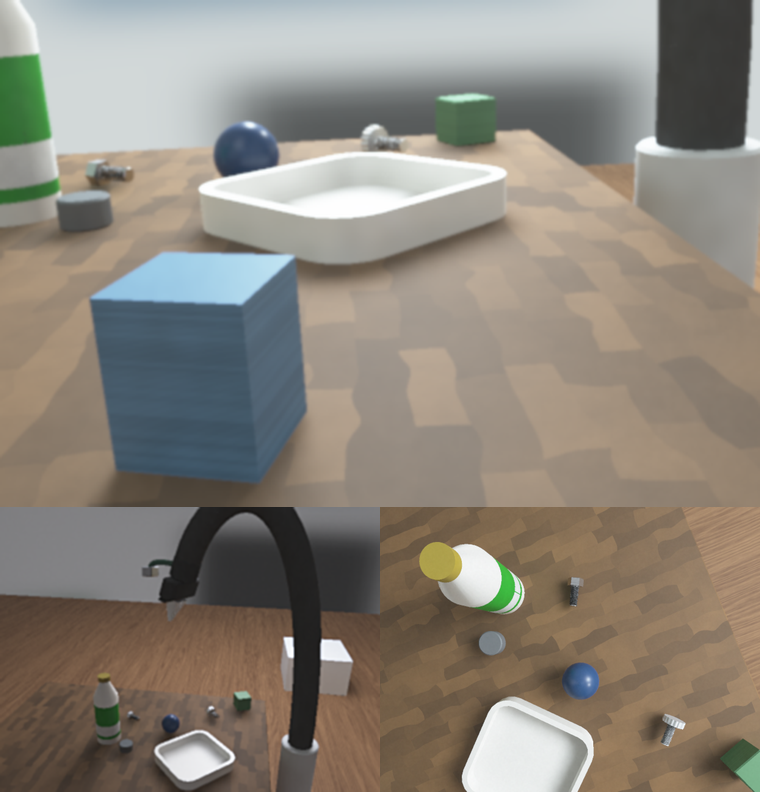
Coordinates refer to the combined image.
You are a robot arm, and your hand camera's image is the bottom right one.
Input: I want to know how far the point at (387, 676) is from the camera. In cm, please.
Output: Estimated at 43.2cm.
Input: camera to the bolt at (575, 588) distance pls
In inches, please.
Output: The camera is 15.5in from the bolt at (575, 588).
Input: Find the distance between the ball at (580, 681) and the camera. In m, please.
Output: It's roughly 0.364m from the lens.
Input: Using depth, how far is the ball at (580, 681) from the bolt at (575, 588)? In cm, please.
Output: Somewhere around 12.6cm.
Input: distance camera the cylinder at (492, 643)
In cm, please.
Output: It's about 39.9cm away.
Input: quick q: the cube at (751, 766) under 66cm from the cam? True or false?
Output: true
